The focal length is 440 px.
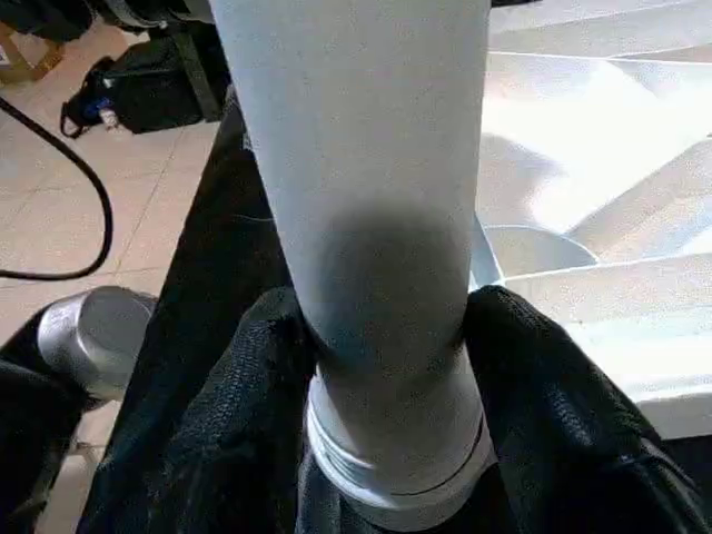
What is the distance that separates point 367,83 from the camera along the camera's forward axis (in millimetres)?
57

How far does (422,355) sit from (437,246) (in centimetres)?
2.6

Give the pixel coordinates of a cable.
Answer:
(67, 276)

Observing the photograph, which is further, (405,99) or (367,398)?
(367,398)

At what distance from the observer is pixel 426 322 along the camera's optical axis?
0.279 feet

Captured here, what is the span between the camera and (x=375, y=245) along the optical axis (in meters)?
0.073

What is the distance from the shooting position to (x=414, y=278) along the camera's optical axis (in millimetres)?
78

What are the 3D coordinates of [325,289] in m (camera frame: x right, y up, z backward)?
(-0.006, -0.004, -0.081)

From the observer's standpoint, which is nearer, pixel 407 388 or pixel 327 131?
pixel 327 131

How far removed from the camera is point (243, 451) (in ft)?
0.214

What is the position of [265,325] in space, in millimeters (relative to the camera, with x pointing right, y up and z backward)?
(-18, -11, -89)

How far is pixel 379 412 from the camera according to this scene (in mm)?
100

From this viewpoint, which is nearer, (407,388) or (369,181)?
(369,181)

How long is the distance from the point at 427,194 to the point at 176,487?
2.20 inches

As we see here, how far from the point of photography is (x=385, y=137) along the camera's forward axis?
6.2 cm

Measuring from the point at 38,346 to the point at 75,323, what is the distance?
2.9cm

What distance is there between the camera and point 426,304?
0.082 metres
